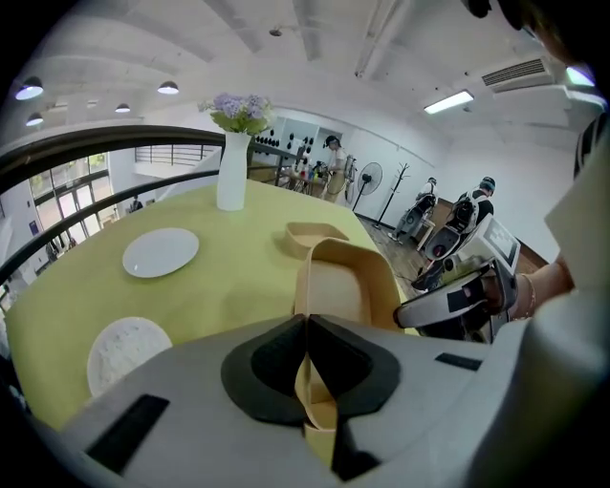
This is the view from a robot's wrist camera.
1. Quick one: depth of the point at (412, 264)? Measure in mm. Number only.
2331
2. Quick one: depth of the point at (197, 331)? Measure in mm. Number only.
140
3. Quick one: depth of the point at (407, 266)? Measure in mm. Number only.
2196
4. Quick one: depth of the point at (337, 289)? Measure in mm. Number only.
151
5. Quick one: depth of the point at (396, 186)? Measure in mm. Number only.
3008
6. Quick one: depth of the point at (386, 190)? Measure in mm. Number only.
3294
